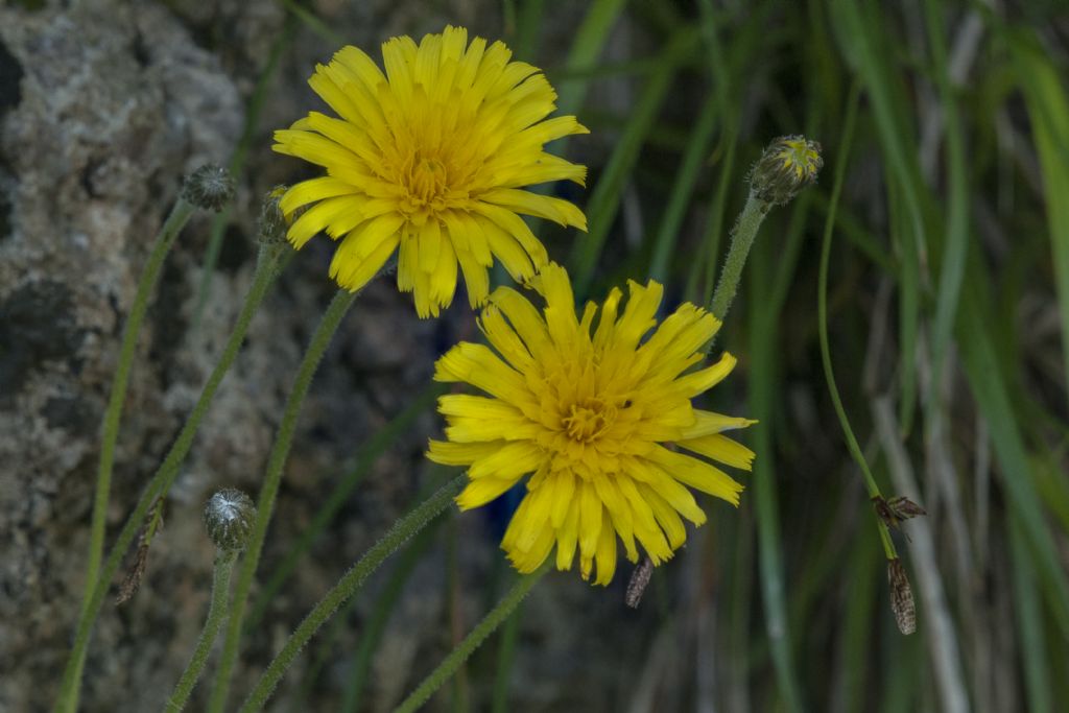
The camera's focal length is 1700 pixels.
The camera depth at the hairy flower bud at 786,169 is 0.193 m.
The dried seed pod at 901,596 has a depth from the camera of 0.192 m.
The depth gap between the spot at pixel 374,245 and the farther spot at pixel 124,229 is 0.039 m.
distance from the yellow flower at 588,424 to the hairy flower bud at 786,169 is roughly 0.037 m
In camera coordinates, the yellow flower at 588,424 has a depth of 0.191 m.
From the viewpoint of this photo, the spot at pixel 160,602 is 0.241 m away.
